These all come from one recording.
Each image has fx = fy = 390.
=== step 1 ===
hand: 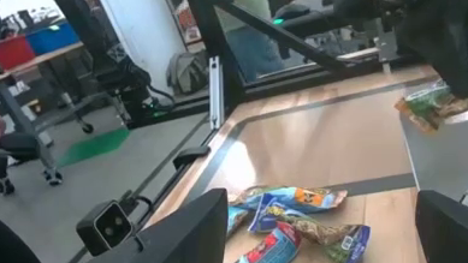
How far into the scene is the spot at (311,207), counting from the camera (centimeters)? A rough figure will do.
Roughly 37 cm.

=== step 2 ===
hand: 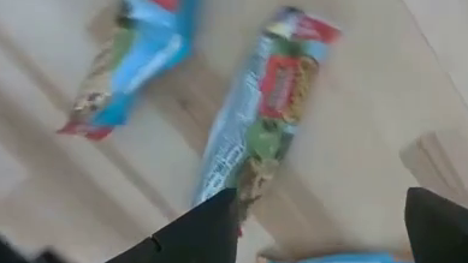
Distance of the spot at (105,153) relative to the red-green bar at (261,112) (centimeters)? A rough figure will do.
Roughly 10 cm.

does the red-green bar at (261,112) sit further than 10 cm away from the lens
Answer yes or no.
Yes.

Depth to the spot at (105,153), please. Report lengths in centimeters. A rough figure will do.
Roughly 23 cm.

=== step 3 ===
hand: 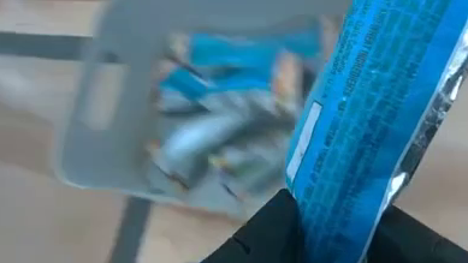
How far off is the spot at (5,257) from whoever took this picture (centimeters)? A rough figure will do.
Roughly 36 cm.

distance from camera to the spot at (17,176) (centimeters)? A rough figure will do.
Roughly 38 cm.

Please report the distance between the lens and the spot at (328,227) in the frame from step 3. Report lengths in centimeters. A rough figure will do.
Roughly 8 cm.

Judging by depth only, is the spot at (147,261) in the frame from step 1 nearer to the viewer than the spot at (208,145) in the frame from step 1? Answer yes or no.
Yes.

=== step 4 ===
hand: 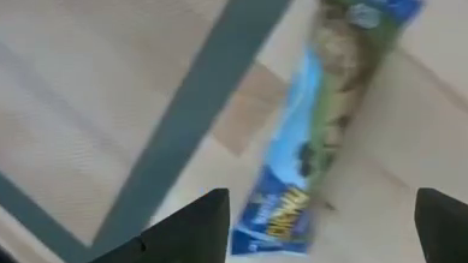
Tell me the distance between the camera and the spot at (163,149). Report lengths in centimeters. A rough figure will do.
Roughly 21 cm.

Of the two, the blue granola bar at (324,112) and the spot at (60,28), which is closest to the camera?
The blue granola bar at (324,112).

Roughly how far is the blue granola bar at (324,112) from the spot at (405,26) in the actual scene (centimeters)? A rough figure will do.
Roughly 5 cm.

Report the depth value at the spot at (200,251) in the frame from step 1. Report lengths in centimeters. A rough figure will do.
Roughly 8 cm.

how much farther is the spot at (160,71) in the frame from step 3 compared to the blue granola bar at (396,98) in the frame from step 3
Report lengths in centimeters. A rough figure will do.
Roughly 25 cm.

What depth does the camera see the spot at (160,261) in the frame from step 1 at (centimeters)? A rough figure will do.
Roughly 7 cm.

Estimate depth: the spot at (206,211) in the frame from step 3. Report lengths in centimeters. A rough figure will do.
Roughly 29 cm.

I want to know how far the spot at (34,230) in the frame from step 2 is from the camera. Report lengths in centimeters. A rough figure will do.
Roughly 26 cm.

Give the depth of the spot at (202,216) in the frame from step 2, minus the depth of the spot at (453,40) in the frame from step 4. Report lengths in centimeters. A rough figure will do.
-6 cm.

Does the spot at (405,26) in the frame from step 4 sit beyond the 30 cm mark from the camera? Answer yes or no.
No.

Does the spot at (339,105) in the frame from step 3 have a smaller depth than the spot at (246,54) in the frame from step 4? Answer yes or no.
Yes.

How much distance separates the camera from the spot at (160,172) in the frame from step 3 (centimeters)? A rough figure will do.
Roughly 31 cm.

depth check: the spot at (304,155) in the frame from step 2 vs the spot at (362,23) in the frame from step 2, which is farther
The spot at (304,155) in the frame from step 2.

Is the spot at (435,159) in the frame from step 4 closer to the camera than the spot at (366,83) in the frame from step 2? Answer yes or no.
Yes.

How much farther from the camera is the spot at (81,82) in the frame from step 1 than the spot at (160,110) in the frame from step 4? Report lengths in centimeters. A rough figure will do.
358 cm.

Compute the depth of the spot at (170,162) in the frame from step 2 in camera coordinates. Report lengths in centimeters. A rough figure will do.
Roughly 23 cm.

